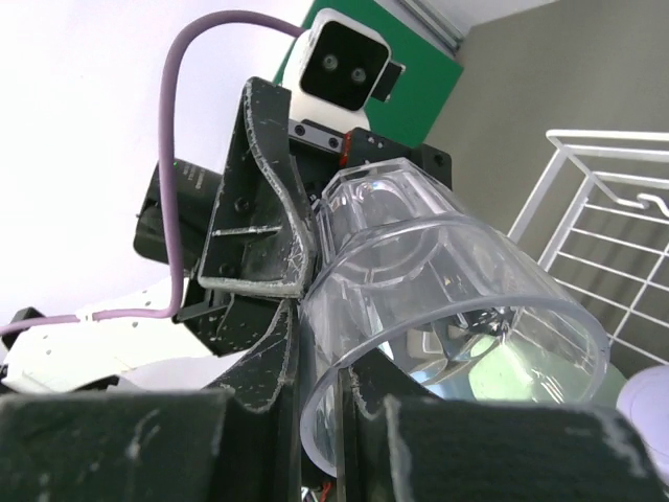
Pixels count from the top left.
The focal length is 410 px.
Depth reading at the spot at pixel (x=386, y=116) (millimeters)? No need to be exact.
721

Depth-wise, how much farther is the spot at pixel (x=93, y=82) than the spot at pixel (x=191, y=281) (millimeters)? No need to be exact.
316

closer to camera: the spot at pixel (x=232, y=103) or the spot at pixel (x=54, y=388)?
spot at pixel (x=54, y=388)

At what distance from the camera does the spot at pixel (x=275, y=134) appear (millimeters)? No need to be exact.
176

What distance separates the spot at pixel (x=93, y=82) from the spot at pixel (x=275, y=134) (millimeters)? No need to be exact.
619

